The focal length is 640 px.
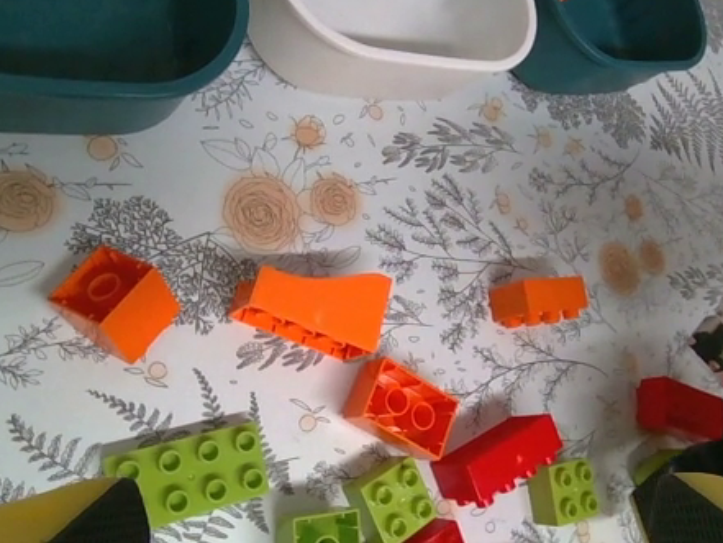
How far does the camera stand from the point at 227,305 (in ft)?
0.979

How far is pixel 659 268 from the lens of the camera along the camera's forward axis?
46.3 cm

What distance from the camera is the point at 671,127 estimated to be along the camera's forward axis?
1.694 feet

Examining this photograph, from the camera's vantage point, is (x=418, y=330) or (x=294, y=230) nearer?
(x=294, y=230)

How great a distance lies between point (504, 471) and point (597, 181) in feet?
0.775

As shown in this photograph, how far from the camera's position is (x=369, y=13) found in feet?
1.248

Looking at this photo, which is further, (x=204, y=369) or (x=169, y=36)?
(x=169, y=36)

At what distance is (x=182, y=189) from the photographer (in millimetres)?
302

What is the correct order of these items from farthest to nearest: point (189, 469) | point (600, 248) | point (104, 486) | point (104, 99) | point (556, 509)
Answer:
point (600, 248) > point (556, 509) > point (189, 469) > point (104, 99) > point (104, 486)

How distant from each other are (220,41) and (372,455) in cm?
20.2

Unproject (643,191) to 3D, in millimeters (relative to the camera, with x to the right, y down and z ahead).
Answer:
(215, -61, 476)

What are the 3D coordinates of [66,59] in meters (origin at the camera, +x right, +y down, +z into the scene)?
(-0.130, -0.094, 0.285)

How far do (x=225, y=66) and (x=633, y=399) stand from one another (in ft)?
1.081

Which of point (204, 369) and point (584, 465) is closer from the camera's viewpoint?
point (204, 369)

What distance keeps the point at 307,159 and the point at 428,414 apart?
0.145 meters

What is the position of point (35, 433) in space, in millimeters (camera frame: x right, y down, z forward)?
(-126, 63, 249)

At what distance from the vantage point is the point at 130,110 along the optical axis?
249 mm

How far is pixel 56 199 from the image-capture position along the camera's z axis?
27.4 cm

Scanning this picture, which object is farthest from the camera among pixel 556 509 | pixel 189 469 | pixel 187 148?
pixel 556 509

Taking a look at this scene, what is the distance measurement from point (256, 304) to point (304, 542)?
0.338 ft

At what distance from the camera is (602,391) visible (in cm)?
40.3

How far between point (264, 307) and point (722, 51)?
54.7 cm

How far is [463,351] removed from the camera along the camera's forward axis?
35.8 cm
